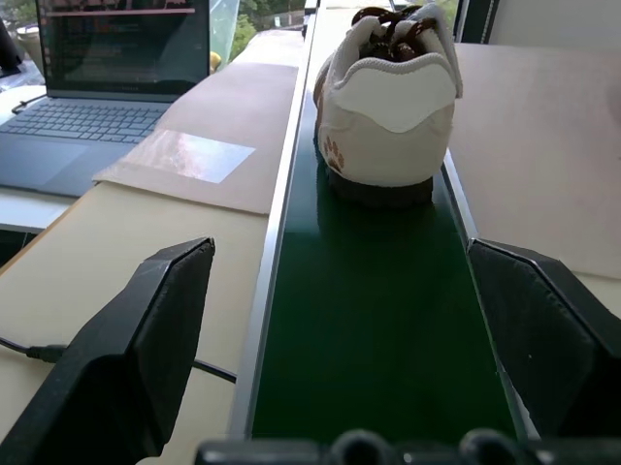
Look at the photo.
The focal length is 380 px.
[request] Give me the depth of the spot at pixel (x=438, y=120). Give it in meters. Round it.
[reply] 0.16 meters.
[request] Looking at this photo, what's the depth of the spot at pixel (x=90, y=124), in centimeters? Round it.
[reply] 59 centimeters.
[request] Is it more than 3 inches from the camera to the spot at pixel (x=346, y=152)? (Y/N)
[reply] Y.
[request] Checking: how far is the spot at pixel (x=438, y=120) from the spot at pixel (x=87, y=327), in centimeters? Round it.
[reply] 15 centimeters.
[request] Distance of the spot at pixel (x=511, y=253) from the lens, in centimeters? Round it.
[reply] 8 centimeters.
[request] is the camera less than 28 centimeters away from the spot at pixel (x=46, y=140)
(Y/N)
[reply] N.
